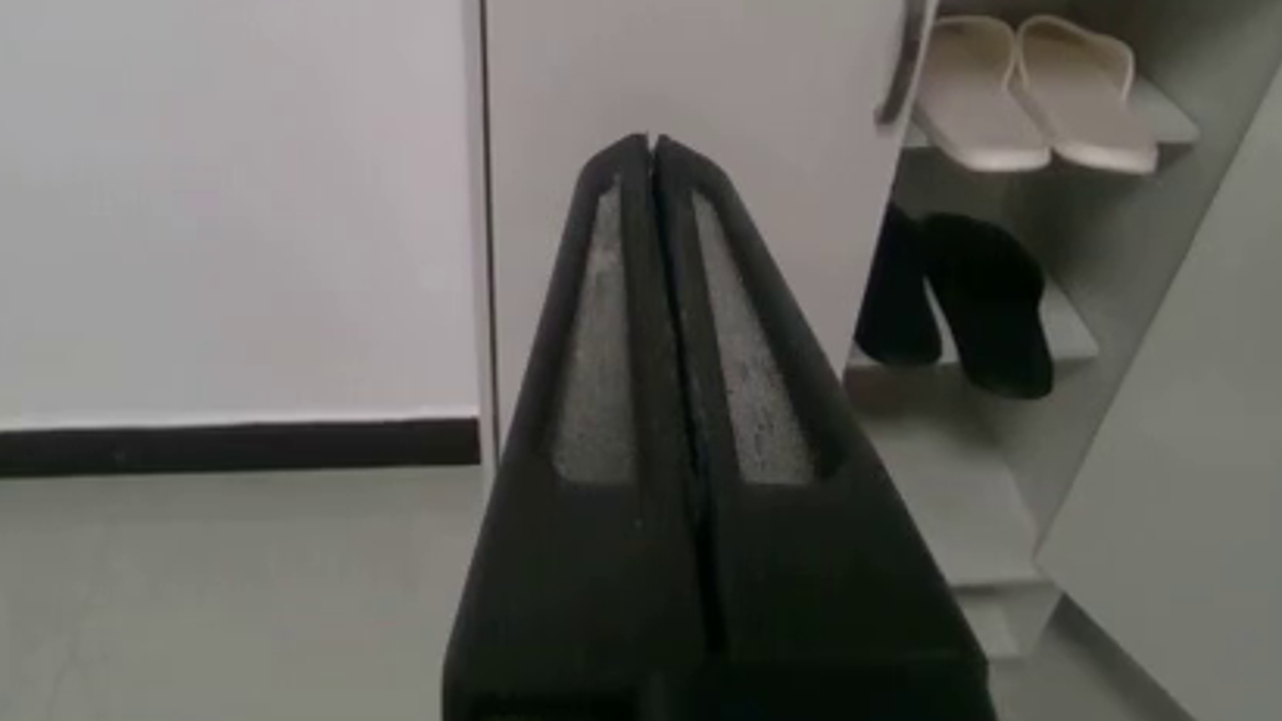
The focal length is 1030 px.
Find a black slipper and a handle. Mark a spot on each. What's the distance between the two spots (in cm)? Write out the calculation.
Black slipper: at (984, 269), depth ≈ 78.1 cm
Handle: at (915, 17), depth ≈ 48.3 cm
Offset across the image ≈ 20.5 cm
Depth offset = 78.1 − 48.3 = 29.8 cm
Distance = √(offset across the image² + depth offset²) = √(20.5² + 29.8²) = 36.2 cm
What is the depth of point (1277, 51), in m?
0.562
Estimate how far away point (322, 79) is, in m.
0.768
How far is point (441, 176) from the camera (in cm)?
82.6
